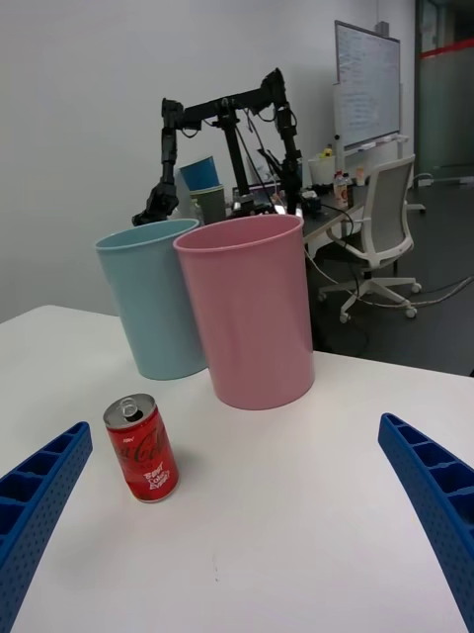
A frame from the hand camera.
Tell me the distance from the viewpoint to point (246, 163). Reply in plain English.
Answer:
In this image, the depth of point (246, 163) is roughly 2.63m.
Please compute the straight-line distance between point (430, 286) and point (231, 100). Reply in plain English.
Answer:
distance from point (430, 286) to point (231, 100) is roughly 2.31m
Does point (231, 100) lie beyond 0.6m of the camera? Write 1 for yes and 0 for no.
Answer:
1
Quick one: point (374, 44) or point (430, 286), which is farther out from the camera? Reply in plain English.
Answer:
Between point (430, 286) and point (374, 44), the greater distance from the camera belongs to point (374, 44).
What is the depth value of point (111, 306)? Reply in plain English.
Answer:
Point (111, 306) appears at a camera distance of 1.88m.
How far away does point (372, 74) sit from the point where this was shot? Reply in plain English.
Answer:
The range from the camera to point (372, 74) is 3.57m.
